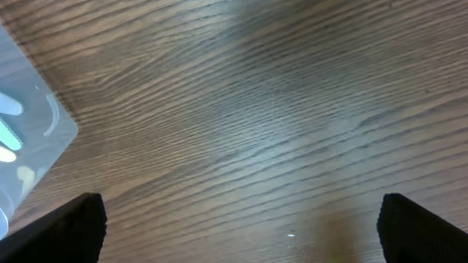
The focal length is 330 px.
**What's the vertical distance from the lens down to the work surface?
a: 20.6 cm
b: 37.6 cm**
a

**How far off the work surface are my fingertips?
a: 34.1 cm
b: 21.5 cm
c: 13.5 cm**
c

